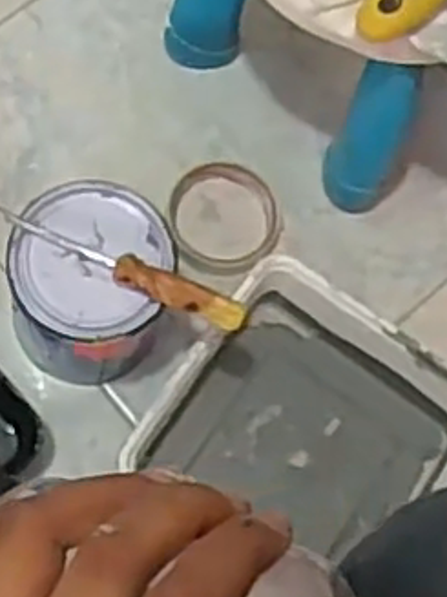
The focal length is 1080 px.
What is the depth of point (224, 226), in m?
0.823
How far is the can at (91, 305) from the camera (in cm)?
75.4
